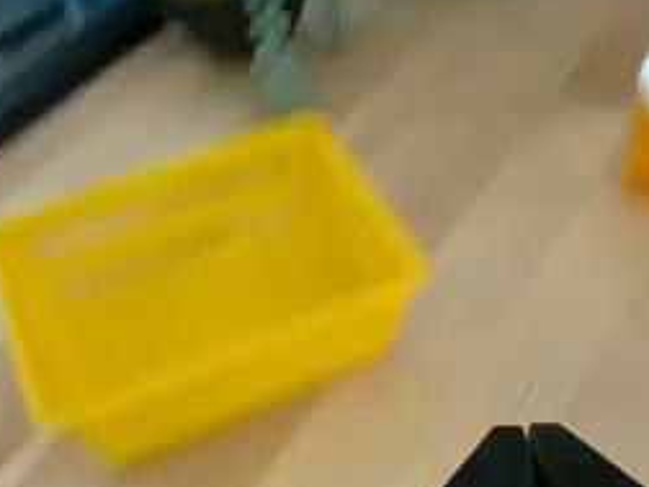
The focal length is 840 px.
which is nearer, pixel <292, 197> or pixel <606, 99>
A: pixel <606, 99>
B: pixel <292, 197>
B
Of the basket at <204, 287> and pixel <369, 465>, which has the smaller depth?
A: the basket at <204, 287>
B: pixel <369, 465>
B
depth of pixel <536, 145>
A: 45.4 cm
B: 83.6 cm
A
